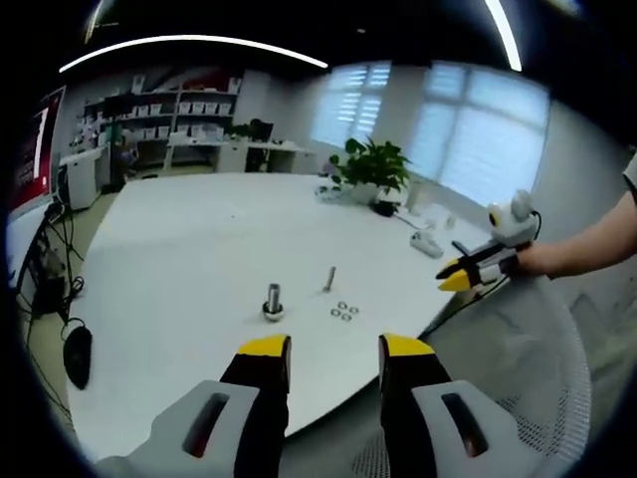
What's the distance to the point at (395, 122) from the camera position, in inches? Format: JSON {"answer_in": 103.1}
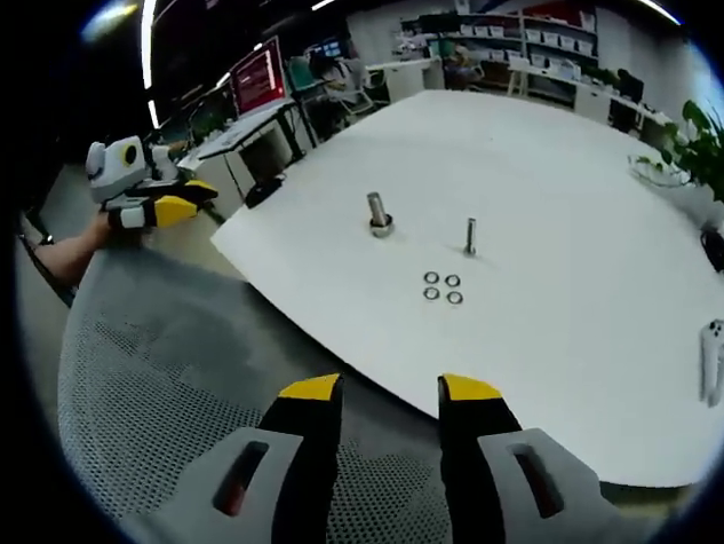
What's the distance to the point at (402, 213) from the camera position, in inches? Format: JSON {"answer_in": 15.0}
